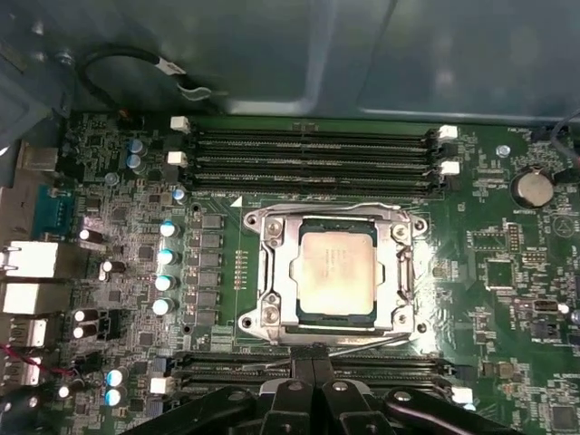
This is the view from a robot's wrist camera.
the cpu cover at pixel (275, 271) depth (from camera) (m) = 0.192
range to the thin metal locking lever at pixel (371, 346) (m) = 0.189
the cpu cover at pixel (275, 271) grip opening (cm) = 8.3
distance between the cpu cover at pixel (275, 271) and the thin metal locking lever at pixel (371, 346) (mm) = 64
